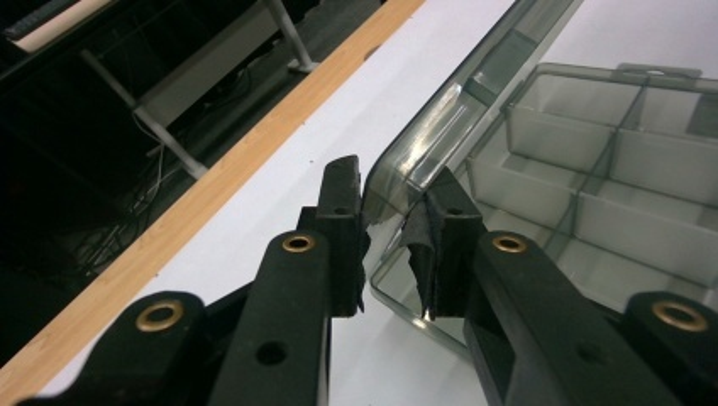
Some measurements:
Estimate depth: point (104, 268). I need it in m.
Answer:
1.486m
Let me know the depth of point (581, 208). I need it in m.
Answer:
0.188m
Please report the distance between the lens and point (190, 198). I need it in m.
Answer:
0.410m
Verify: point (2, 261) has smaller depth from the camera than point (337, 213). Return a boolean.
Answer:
False
